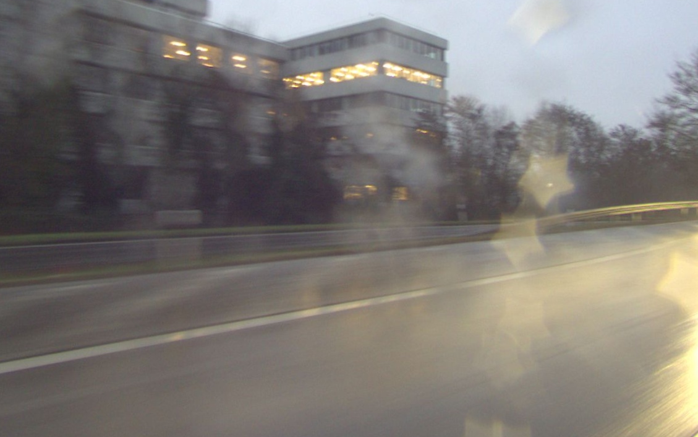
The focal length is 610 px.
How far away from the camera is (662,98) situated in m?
43.2

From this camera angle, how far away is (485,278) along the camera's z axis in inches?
384

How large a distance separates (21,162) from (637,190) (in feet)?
234

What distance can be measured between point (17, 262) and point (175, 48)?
15.9 m

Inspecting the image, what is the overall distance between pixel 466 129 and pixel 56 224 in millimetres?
37468

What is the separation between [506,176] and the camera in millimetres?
56234

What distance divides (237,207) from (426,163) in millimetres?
19829

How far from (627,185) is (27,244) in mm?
71381

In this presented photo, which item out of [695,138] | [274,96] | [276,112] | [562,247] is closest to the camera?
[562,247]

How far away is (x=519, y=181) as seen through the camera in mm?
56847

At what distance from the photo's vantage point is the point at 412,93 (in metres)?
72.8

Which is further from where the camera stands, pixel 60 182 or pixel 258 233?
pixel 60 182

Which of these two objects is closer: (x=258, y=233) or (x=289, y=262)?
(x=289, y=262)

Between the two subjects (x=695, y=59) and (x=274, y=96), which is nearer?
(x=274, y=96)

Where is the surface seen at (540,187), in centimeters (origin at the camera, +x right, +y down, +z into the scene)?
(1736, -280, 5881)

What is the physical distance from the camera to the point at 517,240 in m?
16.1

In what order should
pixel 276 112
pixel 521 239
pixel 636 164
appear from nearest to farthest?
1. pixel 521 239
2. pixel 276 112
3. pixel 636 164

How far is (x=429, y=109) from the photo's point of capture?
57063 mm

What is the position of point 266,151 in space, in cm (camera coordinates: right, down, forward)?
(-451, -348, 3313)

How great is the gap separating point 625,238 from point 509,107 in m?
47.8

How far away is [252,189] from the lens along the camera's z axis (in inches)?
1553

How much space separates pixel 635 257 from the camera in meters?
13.2

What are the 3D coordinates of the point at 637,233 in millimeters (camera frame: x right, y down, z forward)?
(8257, 358, 18992)
